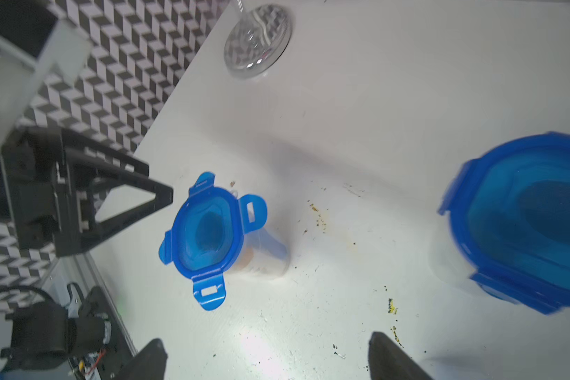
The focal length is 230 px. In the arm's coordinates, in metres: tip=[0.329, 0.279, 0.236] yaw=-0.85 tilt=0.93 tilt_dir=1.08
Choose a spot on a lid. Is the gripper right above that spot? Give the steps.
Lid: pixel (508, 193)
Where the gripper would land: (333, 330)
Error right in the picture ≈ 0.132 m
Error up in the picture ≈ 0.080 m
Picture right, in the arm's axes = (cos(yaw), sin(yaw)) = (cos(-0.85), sin(-0.85)) = (0.660, -0.751)
Picture up, in the arm's axes = (-sin(yaw), cos(yaw)) = (0.751, 0.660)
Move = error right × picture right + error up × picture up = 0.132 × (0.660, -0.751) + 0.080 × (0.751, 0.660) = (0.147, -0.046) m
Goal = tip + move = (0.329, 0.279) + (0.147, -0.046) = (0.476, 0.233) m
Distance to move = √(0.147² + (-0.046)²) = 0.154 m
Lined up (within 0.02 m)? 0.154 ≥ 0.02, so no
